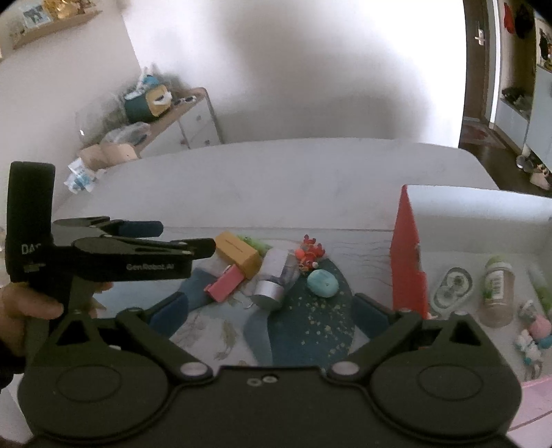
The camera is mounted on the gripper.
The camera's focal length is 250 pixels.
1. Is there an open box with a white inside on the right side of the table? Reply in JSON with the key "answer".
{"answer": "yes"}
2. How far is the spot at (452, 288) from me, looking through this camera? (in cm)
22.6
3. So how far away from us is the spot at (311, 327) in this picture? (in cm)
25.7
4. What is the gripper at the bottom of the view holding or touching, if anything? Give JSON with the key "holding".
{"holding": null}
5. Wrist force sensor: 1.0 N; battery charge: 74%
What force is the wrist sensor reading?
The wrist force sensor reads 1.0 N.
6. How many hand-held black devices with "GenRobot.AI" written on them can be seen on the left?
There is one.
